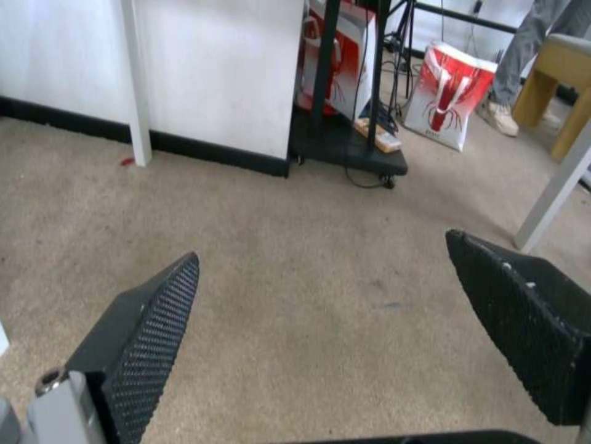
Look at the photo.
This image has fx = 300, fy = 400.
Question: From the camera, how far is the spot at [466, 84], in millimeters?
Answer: Approximately 1289 mm

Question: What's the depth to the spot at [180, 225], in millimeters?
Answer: Approximately 738 mm

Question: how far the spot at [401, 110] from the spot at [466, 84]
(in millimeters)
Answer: Approximately 337 mm

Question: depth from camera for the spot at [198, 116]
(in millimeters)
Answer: Approximately 886 mm

